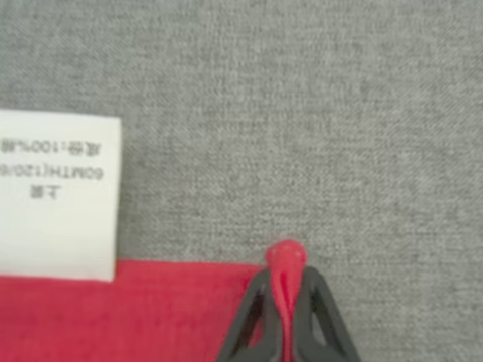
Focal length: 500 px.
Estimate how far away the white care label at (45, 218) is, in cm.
10.1
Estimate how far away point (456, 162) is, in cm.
11.7
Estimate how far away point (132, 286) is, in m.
0.102
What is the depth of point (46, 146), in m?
0.099
